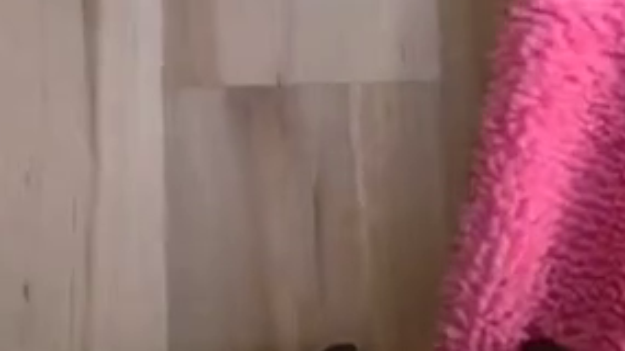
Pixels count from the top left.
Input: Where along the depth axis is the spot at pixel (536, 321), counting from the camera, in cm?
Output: ~10 cm
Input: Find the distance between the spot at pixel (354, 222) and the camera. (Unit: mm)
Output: ~108 mm
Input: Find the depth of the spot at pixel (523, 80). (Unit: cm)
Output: ~11 cm
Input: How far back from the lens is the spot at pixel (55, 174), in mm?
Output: ~111 mm
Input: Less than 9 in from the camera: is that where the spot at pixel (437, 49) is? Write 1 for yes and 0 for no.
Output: 1
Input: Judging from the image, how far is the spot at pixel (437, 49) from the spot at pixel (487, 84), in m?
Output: ~0.01 m
